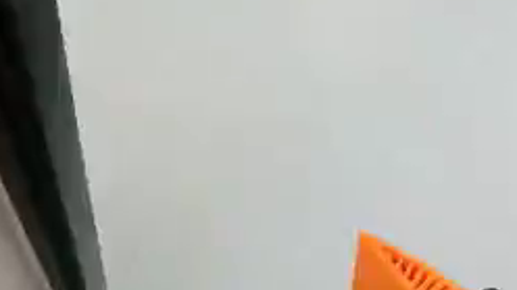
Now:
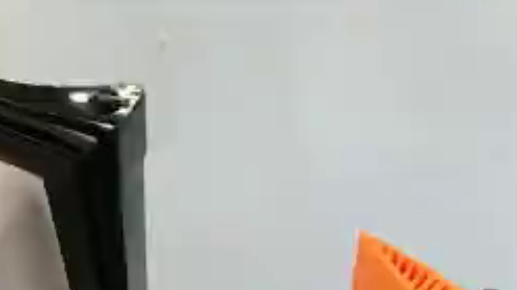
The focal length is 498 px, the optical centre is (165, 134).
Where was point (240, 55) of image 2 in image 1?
out of view
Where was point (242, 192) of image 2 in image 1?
[232, 68]
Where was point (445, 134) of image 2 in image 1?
[453, 19]
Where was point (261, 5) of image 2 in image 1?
out of view
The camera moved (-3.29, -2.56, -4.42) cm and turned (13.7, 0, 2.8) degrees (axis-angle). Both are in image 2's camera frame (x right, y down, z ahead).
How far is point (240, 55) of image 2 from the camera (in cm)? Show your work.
In image 1: out of view, so can't triangulate
Estimated depth ≈ 179.2 cm
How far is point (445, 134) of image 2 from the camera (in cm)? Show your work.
In image 1: (453, 19)
Lens distortion: small
Without the rotation = (453, 19) rotated by (-13.7, 0, -2.8) degrees = (442, 127)
Parallax in y = 127 - 134 = -7 px, too small to triangulate
Estimated depth ≈ 148.0 cm
